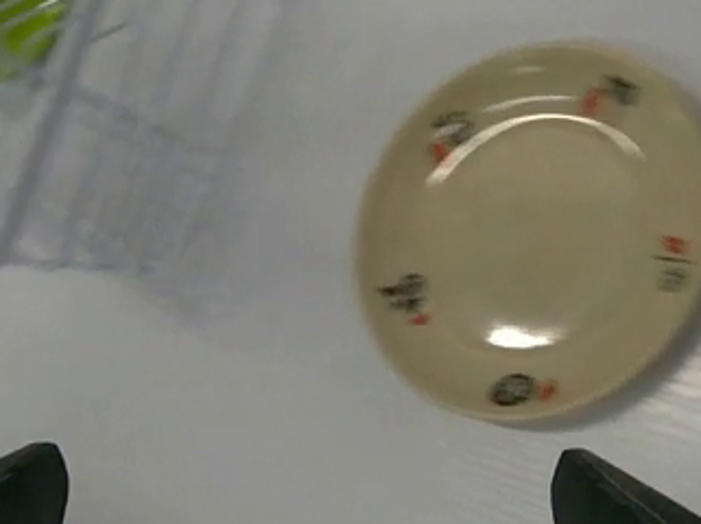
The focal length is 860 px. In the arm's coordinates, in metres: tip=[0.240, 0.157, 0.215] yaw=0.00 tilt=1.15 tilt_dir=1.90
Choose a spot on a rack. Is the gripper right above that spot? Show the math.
Rack: at (88, 160)
Spot straight below the gripper: (651, 485)
Error right in the image ≈ -0.327 m
Error up in the image ≈ 0.201 m
Image right, in the arm's axes = (cos(yaw), sin(yaw)) = (cos(0.00), sin(0.00)) = (1.000, 0.000)
Image up, in the arm's axes = (-sin(yaw), cos(yaw)) = (0.000, 1.000)
Move = error right × image right + error up × image up = -0.327 × (1.000, 0.000) + 0.201 × (0.000, 1.000) = (-0.327, 0.201) m
New position = tip + move = (0.240, 0.157) + (-0.327, 0.201) = (-0.087, 0.358) m
Length of the move = √((-0.327)² + 0.201²) = 0.384 m
Lined up (within 0.02 m)? 0.384 ≥ 0.02, so no
